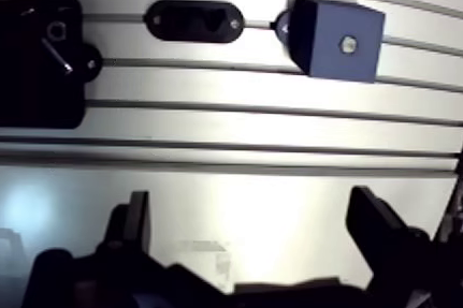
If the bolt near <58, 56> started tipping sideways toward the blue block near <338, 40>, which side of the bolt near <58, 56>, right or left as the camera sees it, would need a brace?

right

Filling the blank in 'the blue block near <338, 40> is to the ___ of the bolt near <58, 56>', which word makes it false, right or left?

left

